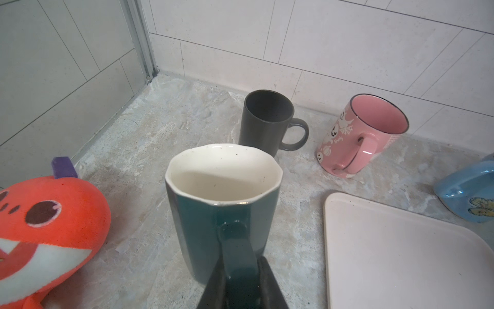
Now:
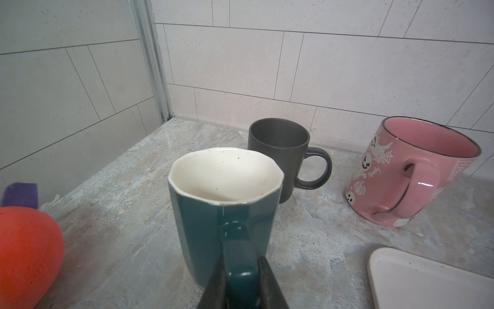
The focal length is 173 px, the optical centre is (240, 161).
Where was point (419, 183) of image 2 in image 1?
[363, 151]
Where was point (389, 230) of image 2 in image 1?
[343, 179]
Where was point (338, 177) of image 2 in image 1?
[313, 139]
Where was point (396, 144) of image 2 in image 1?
[356, 121]
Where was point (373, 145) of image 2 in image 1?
[341, 118]
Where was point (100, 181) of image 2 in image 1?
[106, 146]
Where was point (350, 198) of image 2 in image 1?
[319, 157]
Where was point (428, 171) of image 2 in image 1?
[371, 143]
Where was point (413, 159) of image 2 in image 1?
[364, 134]
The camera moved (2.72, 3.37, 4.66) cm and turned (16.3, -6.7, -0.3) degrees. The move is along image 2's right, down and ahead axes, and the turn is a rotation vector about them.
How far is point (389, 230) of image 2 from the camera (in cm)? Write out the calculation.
Match in image 1: (343, 179)
Lens distortion: small, but non-square pixels can throw off triangulation
Estimated depth ≈ 23.0 cm
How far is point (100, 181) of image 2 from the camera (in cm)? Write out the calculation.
Match in image 1: (106, 146)
Lens distortion: small
With the camera's turn undone = (106, 146) rotated by (-16.3, 6.7, 0.3) degrees = (134, 194)
Shift in x = 134 - 100 = 34 px
Pixels from centre = 134 - 240 = -106 px
Depth = (focal length * move right - pixels from centre * move ahead) / shift = (173 * 2.72 - (-106) * 4.66) / 34 = (470.56 - (-493.96)) / 34 = 964.52 / 34 = 28.4 cm
